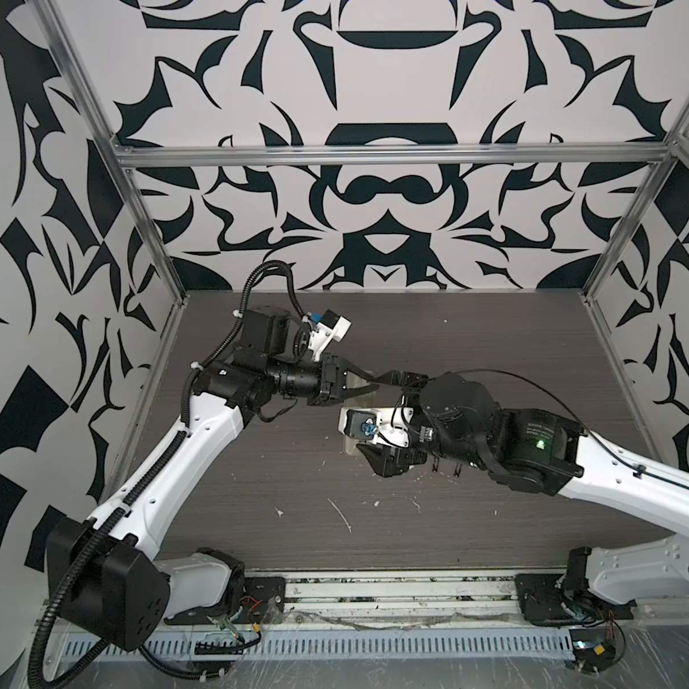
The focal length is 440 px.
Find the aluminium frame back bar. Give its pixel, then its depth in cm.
(130, 157), 94.3 cm
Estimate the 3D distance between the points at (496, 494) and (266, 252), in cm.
82.2
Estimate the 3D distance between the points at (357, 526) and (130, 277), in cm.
78.0
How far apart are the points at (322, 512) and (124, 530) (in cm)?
49.0
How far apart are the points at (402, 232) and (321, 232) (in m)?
0.209
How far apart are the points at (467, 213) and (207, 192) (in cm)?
63.5
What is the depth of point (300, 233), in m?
1.131
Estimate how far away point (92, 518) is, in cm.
41.7
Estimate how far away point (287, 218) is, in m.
1.099
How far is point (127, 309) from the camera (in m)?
1.029
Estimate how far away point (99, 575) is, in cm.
38.7
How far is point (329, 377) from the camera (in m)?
0.626
